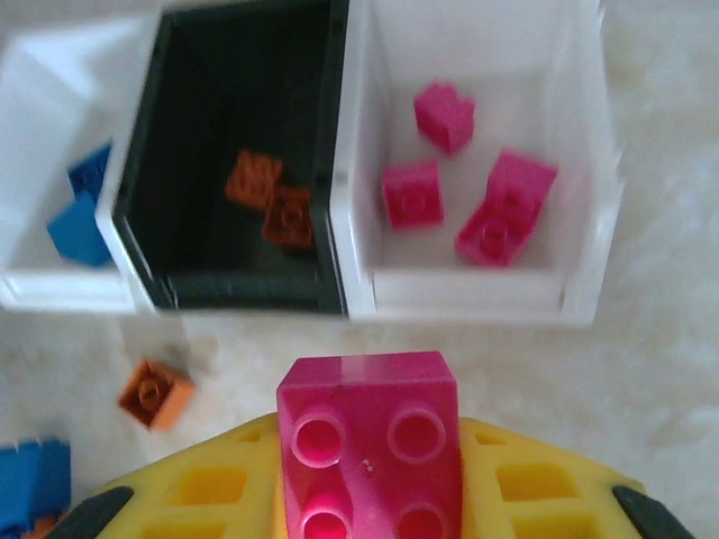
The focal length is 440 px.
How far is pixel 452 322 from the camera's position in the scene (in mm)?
254

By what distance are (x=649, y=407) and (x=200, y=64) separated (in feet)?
1.088

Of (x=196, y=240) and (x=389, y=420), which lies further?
(x=196, y=240)

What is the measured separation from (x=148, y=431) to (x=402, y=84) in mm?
282

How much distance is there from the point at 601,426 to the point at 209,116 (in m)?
0.302

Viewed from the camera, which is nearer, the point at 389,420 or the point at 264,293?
the point at 389,420

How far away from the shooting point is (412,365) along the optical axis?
86 millimetres

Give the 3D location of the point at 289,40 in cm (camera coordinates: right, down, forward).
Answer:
(-4.4, -14.5, 27.3)

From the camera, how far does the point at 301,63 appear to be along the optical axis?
0.292m

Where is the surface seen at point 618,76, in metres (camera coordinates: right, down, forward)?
(0.161, -0.123, 0.272)

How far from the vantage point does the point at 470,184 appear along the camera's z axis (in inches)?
10.70

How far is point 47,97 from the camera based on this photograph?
1.031ft

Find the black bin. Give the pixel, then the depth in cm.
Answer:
(242,294), 24.9 cm

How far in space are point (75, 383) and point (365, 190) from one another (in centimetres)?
24.3

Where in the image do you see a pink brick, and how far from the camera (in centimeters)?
(369, 438), 7.7 centimeters

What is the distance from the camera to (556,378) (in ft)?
0.764

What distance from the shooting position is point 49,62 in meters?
0.307

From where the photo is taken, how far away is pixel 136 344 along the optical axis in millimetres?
299

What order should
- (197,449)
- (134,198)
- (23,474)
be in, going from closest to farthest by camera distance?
1. (197,449)
2. (134,198)
3. (23,474)
